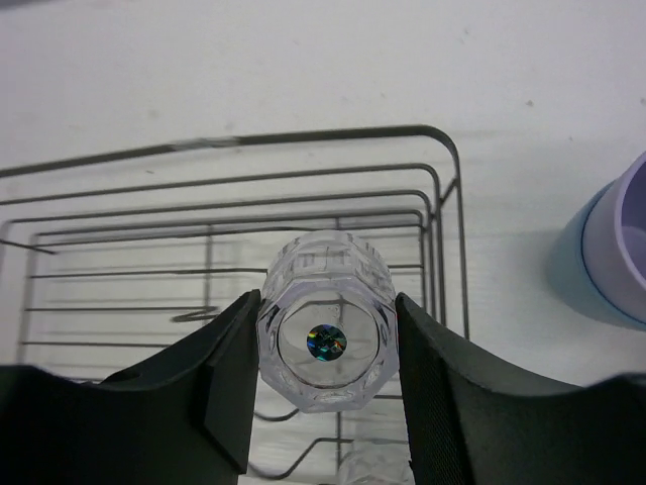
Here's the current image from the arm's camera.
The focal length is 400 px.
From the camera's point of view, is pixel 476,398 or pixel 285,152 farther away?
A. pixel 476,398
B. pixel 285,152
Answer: B
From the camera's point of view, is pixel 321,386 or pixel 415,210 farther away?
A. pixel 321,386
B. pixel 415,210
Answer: B
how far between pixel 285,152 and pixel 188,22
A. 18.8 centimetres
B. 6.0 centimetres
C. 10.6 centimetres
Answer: A
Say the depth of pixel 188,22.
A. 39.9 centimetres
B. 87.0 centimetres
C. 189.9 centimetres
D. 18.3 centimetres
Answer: A
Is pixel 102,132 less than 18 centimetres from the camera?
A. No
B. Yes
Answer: A
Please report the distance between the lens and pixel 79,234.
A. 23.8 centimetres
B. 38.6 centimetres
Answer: B
